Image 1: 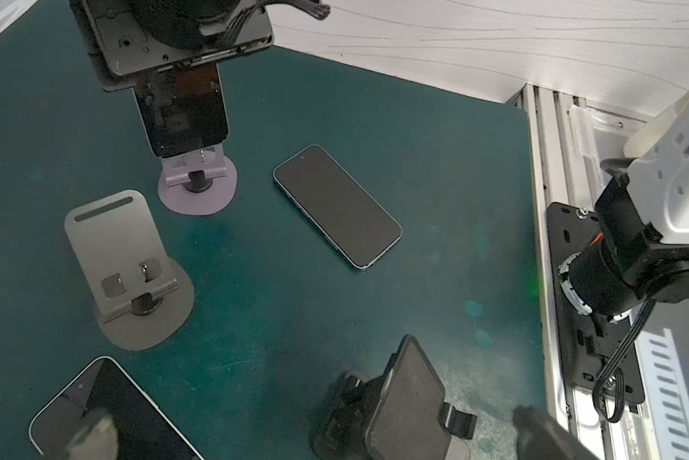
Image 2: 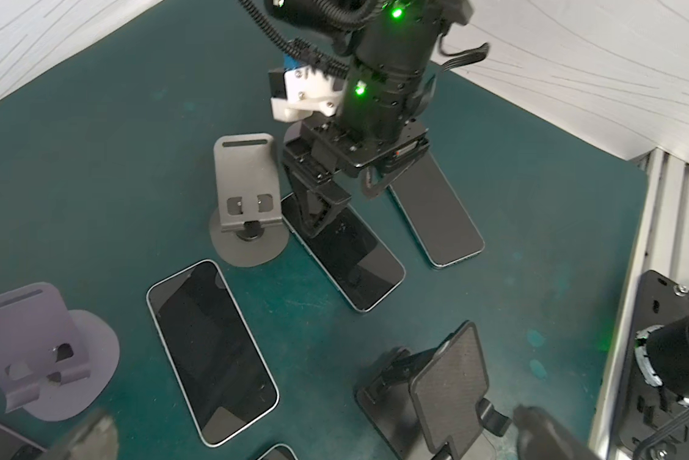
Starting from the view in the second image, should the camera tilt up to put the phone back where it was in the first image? no
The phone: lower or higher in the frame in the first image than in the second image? higher
